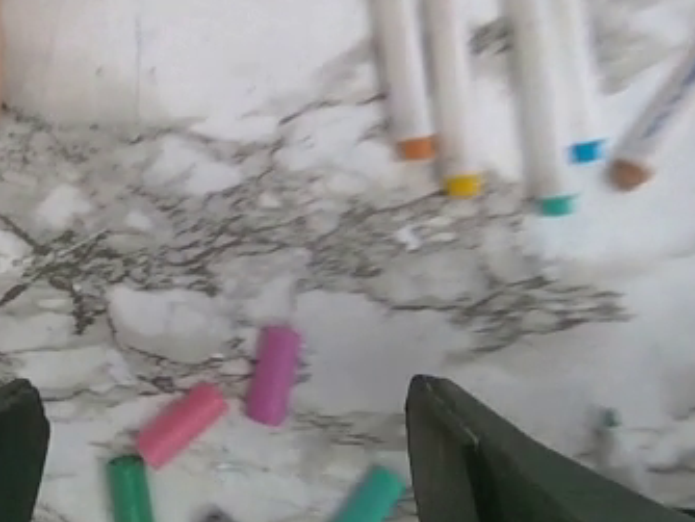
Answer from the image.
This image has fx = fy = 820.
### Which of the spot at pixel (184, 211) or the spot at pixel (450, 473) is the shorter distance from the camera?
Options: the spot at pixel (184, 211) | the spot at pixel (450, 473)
the spot at pixel (450, 473)

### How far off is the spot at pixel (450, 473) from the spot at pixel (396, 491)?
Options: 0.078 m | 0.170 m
0.170 m

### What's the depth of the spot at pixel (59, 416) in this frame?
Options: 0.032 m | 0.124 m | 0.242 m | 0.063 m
0.242 m

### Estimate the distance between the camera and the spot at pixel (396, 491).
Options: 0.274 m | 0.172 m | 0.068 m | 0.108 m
0.274 m

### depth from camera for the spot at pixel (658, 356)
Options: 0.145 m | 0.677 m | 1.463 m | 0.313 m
0.313 m

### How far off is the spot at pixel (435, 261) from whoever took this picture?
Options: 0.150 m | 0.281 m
0.281 m

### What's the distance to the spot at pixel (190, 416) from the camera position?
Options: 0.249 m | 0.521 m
0.249 m

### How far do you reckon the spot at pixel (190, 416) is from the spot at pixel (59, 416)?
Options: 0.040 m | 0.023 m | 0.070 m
0.040 m

